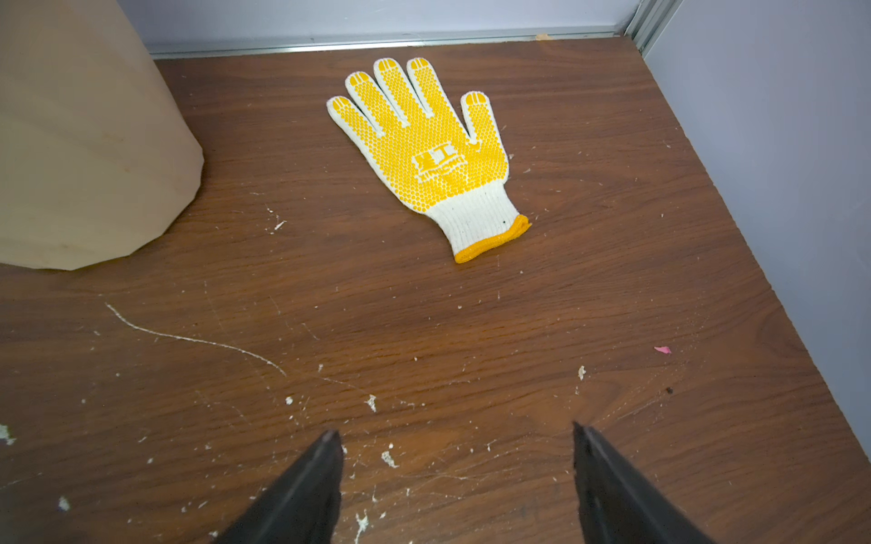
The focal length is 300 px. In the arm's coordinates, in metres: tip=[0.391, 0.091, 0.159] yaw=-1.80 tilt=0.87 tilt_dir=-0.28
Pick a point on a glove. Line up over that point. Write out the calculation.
Glove: at (423, 146)
Going straight down, the gripper lands at: (439, 429)
Offset right in the image ≈ -0.020 m
Offset up in the image ≈ 0.231 m
Image right, in the arm's axes = (cos(yaw), sin(yaw)) = (cos(-1.80), sin(-1.80)) = (-0.227, -0.974)
Image up, in the arm's axes = (-sin(yaw), cos(yaw)) = (0.974, -0.227)
Move = offset right × image right + offset up × image up = -0.020 × (-0.227, -0.974) + 0.231 × (0.974, -0.227) = (0.230, -0.033) m
Target = tip + move = (0.391, 0.091) + (0.230, -0.033) = (0.621, 0.058) m
Distance to move = √(0.230² + (-0.033)²) = 0.232 m
Lined up before the move (within 0.02 m)? 0.232 ≥ 0.02, so no
